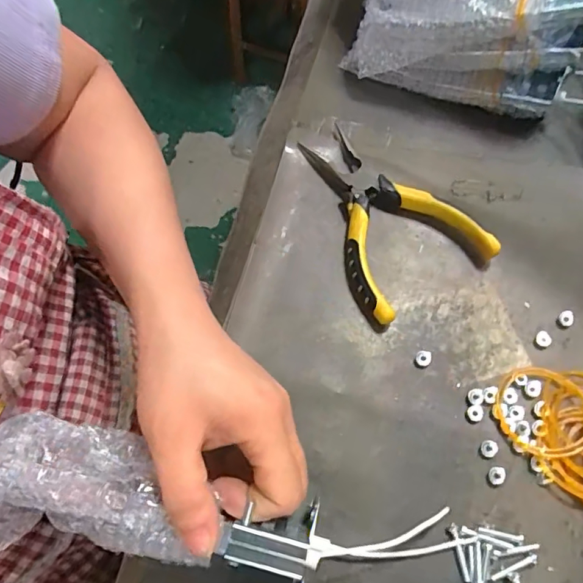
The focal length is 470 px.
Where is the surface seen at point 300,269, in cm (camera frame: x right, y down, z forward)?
(0.7, -1.5, 32.1)

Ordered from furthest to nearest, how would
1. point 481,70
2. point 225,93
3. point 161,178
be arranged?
point 225,93 > point 481,70 > point 161,178

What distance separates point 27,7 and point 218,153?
106.9 centimetres

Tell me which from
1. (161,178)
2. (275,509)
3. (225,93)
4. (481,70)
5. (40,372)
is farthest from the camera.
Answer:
(225,93)

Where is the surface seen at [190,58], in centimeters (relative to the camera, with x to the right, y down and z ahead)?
(-30.3, -70.1, 140.1)

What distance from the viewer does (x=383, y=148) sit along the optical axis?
1.138 feet

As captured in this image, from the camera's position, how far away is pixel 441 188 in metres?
0.334

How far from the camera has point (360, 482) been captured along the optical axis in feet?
0.894

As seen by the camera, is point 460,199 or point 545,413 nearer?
point 545,413

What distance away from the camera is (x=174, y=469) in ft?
0.662

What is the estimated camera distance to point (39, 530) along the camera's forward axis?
0.953 ft

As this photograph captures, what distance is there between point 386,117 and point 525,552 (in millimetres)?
307

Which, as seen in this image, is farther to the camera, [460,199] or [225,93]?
[225,93]

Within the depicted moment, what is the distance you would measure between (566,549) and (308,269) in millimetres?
222

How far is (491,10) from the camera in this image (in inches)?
12.04

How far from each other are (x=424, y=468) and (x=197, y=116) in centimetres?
126.7

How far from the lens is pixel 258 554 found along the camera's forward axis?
207mm

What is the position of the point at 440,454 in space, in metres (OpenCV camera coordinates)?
(0.089, 0.097, 0.277)

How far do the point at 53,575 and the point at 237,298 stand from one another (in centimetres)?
23.1

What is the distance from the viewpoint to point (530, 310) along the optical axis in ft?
1.021

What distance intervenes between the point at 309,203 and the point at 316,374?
12.4 cm

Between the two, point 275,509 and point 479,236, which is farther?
point 479,236

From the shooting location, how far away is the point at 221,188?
4.110 feet
